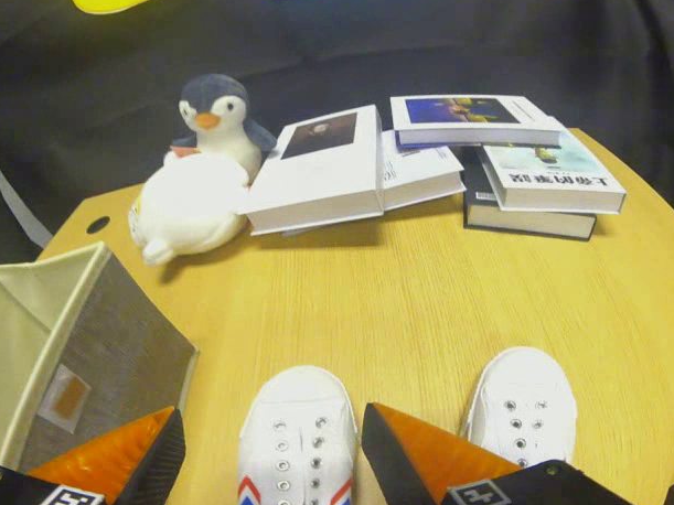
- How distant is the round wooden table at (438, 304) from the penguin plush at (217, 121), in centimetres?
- ~38.5 cm
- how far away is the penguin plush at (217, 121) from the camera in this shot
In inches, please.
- 17.7 in, roughly.
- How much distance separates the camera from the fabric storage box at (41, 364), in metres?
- Estimated at 0.137 m.
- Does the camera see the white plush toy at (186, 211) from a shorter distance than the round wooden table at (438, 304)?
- No.
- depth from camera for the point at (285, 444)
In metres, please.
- 0.195 m, roughly.
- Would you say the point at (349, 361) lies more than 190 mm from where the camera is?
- Yes.
